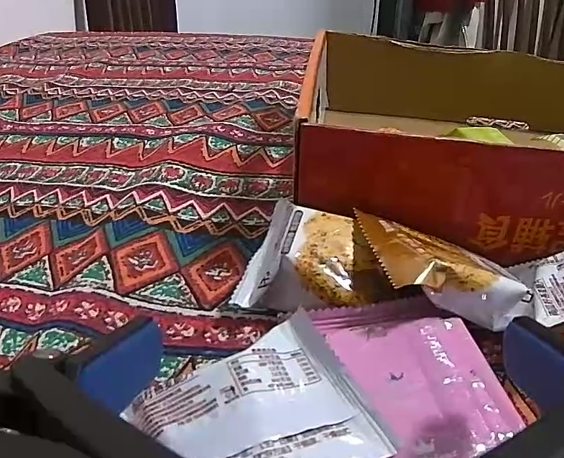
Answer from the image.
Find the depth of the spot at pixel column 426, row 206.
Roughly 24.5 cm.

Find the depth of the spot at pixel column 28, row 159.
Roughly 35.8 cm.

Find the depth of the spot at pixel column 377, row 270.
Roughly 22.0 cm.

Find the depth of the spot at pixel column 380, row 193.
Roughly 24.4 cm.

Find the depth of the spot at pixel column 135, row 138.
Roughly 39.3 cm.

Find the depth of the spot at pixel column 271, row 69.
Roughly 57.1 cm.

